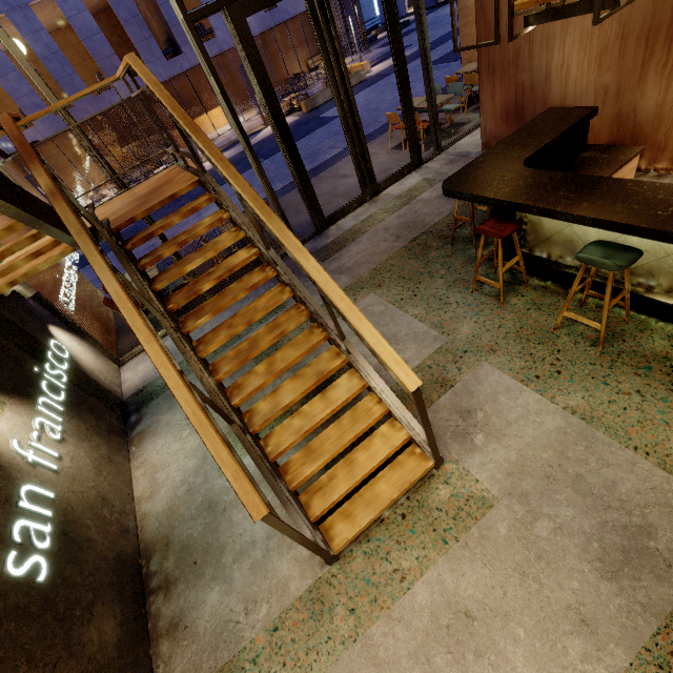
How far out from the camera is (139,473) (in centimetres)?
419

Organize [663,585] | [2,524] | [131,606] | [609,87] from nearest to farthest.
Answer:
[663,585], [2,524], [131,606], [609,87]

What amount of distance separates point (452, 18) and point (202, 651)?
19.3ft

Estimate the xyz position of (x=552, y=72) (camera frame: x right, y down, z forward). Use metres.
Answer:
(3.20, -3.92, 4.99)

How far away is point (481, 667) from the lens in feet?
6.97

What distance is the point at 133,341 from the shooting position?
6570mm

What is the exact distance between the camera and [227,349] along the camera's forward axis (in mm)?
5320

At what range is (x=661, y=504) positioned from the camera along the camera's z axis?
7.72 ft

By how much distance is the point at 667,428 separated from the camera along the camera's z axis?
264 centimetres

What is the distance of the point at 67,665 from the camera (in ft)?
7.23

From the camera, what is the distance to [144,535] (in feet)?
11.7

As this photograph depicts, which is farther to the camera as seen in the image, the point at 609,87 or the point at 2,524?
the point at 609,87

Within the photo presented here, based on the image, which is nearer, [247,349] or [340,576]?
[340,576]

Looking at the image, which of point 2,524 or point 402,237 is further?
point 402,237

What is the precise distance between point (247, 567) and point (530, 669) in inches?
86.4

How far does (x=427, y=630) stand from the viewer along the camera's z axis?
2.32 metres

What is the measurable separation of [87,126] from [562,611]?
1194 inches

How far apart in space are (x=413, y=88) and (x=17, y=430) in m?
16.5

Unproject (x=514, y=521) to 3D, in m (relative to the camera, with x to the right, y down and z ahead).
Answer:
(1.36, 1.41, 2.57)

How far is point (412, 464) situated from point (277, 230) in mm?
2258

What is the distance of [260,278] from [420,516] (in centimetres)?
266

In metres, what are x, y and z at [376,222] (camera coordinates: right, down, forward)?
(0.78, -2.19, 6.46)

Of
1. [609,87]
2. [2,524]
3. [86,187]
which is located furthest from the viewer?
[86,187]
